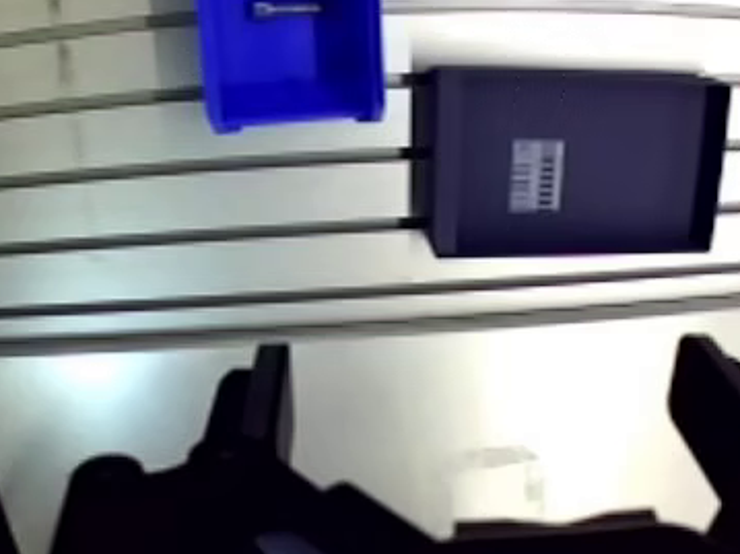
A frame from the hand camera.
(1) In this picture, how far from the camera is the tray at (644, 161) in centimetres? Return JSON.
Solution: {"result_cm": 53.8}
(2) So how far away from us is the bolt at (287, 9) in this picture in centimetres? Return JSON.
Solution: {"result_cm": 47.2}
(3) Work out which of point (93, 445) and point (539, 79) is closer to the camera. Return JSON.
Solution: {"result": "point (539, 79)"}
(4) Determine whether point (135, 377) or point (320, 29) is closer to the camera. Return JSON.
Solution: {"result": "point (320, 29)"}
(5) What's the z-distance of the bin at (289, 87) from the camera in centimetres? Return JSON.
Solution: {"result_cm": 49.4}
(6) How far is point (196, 200) from where the picture was taken in centimetres? Return JSON.
Solution: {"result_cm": 52.9}
(7) distance camera point (539, 330)
Use centimetres. Return JSON.
Solution: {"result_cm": 58.1}
(8) how far is point (320, 29) from the tray at (644, 161) in real life
Use centimetres. Return JSON.
Solution: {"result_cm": 24.4}
